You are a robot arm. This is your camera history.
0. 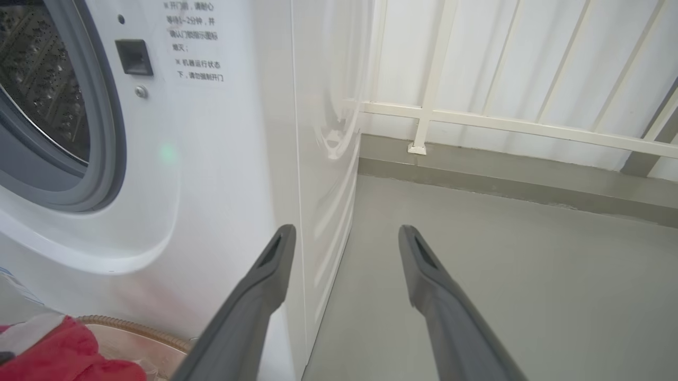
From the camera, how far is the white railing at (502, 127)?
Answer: about 93.7 cm
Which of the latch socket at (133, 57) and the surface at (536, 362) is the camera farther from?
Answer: the surface at (536, 362)
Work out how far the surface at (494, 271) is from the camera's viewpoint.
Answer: about 65.8 cm
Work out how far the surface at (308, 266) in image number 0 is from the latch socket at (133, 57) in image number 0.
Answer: about 25.0 cm
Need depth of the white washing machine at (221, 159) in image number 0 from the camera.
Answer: about 17.2 cm
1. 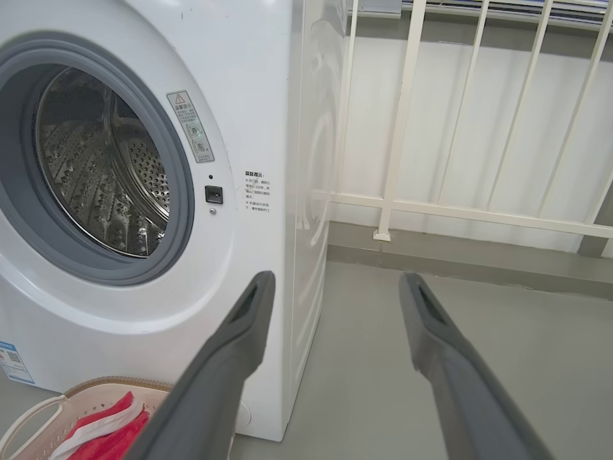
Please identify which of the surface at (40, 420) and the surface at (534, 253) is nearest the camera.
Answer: the surface at (40, 420)
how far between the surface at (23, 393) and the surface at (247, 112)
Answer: about 76.9 cm
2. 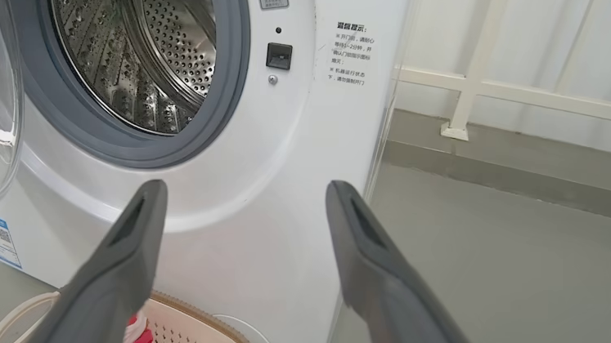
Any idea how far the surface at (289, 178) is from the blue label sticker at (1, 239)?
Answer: about 56.2 cm
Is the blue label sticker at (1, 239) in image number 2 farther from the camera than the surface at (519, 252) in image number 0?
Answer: no
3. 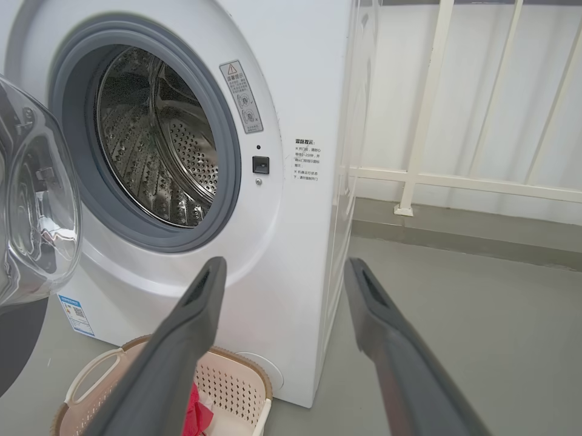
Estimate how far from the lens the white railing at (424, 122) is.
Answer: about 111.2 cm
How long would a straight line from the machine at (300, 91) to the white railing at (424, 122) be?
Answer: about 93.9 cm
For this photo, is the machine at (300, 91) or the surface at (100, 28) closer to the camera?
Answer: the machine at (300, 91)
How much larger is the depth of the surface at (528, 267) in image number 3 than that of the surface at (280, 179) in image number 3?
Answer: about 67.0 cm
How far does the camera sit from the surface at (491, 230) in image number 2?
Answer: about 101.2 cm
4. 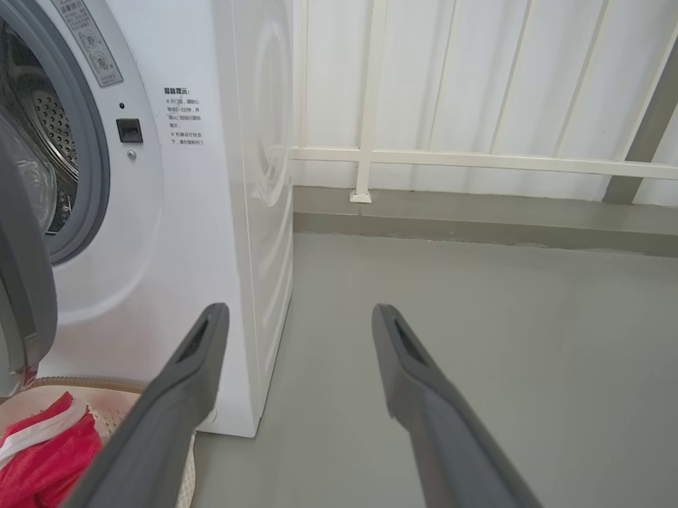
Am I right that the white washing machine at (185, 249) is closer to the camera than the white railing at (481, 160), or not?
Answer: yes
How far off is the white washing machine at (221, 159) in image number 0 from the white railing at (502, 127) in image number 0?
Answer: about 106.2 cm
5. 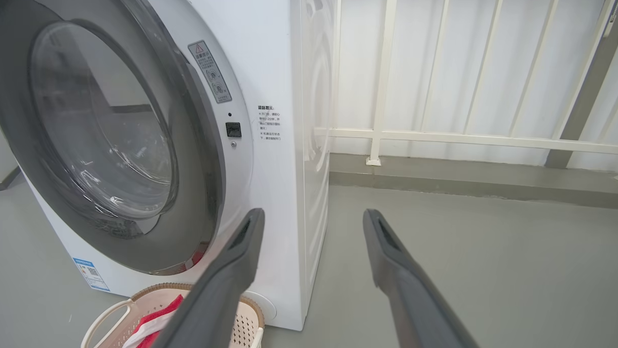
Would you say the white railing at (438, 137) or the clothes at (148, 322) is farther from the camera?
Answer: the white railing
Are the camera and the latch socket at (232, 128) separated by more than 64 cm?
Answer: no
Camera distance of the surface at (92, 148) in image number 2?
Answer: about 46.6 cm
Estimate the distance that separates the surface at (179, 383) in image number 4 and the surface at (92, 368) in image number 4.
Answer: about 51.5 cm
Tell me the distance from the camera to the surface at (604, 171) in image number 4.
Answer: about 127.3 cm
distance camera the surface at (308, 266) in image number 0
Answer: about 32.0 cm
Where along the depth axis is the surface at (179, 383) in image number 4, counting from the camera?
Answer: about 7.2 cm
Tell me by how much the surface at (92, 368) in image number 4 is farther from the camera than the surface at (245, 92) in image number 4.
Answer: about 9.0 cm
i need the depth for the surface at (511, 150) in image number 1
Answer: about 111.0 cm
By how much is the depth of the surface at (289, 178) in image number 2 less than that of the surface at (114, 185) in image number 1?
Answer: 39.6 cm
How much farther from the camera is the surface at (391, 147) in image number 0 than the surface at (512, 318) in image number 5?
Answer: 51.1 cm
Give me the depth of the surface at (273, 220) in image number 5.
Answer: about 40.6 cm
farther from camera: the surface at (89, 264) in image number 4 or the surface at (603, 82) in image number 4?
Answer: the surface at (603, 82) in image number 4
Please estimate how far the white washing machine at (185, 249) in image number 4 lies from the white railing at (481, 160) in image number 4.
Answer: about 110.7 cm
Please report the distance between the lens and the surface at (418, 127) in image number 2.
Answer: about 127.4 cm
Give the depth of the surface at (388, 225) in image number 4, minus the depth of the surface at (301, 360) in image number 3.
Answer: 73.8 cm
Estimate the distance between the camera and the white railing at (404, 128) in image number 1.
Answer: about 114.1 cm
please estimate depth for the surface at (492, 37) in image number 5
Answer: about 100.4 cm
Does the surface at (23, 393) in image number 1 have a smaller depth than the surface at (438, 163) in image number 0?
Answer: yes
